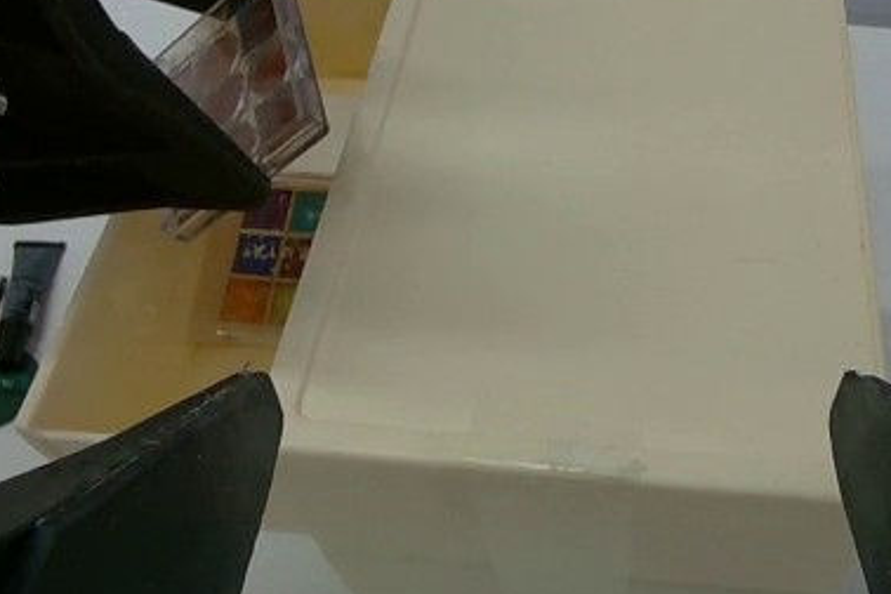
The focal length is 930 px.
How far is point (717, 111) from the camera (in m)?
0.309
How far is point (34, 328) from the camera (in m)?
0.552
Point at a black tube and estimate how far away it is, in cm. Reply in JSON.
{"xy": [34, 260], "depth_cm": 57.1}
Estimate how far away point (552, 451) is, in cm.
24.1
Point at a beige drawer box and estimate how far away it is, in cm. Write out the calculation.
Position in the image: (585, 307)
Endpoints: (97, 251), (877, 334)
Span in pixels = √((877 - 97)² + (334 - 251)²) = 784 px
Physical span ≈ 23.5 cm
Distance from the camera = focal length × physical span / span in pixels = 930 × 23.5 / 784 = 27.9 cm
